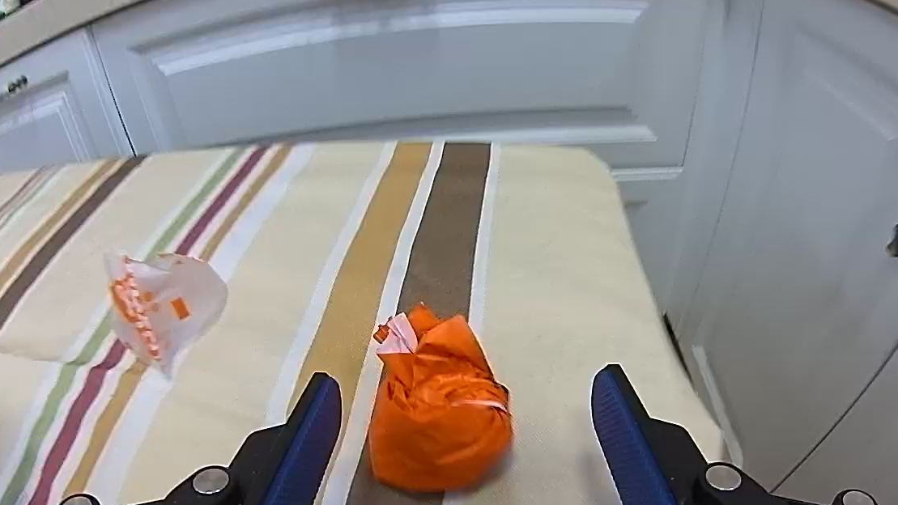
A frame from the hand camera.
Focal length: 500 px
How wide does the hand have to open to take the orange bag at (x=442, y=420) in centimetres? approx. 3.8 cm
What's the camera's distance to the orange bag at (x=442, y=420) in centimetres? approx. 12.6 cm
